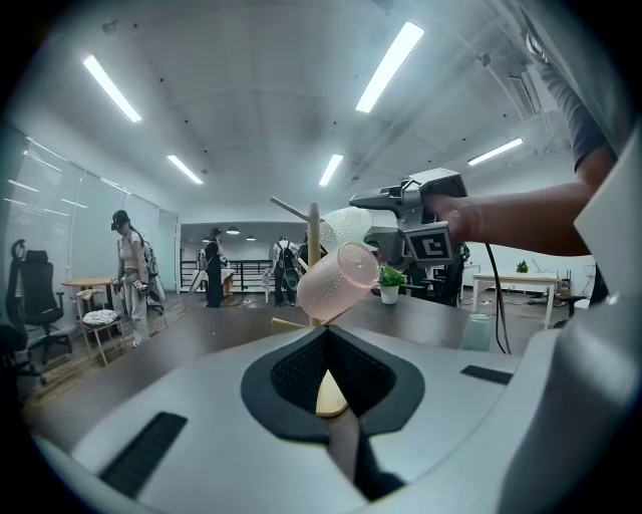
Prompt: What distance separates the spot at <302, 186> from the camera? Use a full sentence.
Response: Seen from the camera, the spot at <302, 186> lies at a depth of 4.53m.

Prompt: What distance separates the spot at <458, 218> from the camera? Use a full sentence.
Response: Seen from the camera, the spot at <458, 218> lies at a depth of 0.15m.

Prompt: What distance separates the spot at <371, 124> from the camera? Use a full sentence.
Response: Seen from the camera, the spot at <371, 124> lies at a depth of 2.37m.

Prompt: What distance separates the spot at <434, 286> from the camera? Use a full sentence.
Response: Seen from the camera, the spot at <434, 286> lies at a depth of 1.57m.

Prompt: What distance separates the spot at <187, 209> from the camera? Use a full sentence.
Response: Seen from the camera, the spot at <187, 209> lies at a depth of 3.49m.

Prompt: What distance separates the spot at <229, 237> from the camera? Use a full sentence.
Response: Seen from the camera, the spot at <229, 237> lies at a depth of 5.24m.

Prompt: the camera and the spot at <354, 178> less than 6m apart? (Y/N)
Response: Y

Prompt: How far apart are the spot at <371, 124> and the spot at <434, 286> in real space, point to point? Use a full sentence.
Response: The distance of the spot at <371, 124> from the spot at <434, 286> is about 3.07m.

